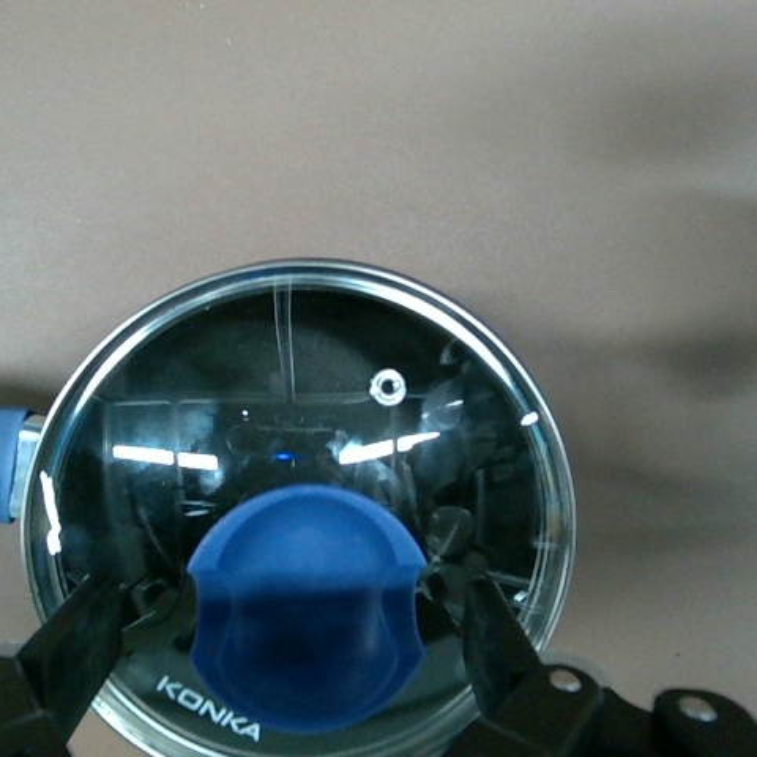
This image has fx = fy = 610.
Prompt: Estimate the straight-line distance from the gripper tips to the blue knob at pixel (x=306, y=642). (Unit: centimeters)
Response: 1.7 cm.

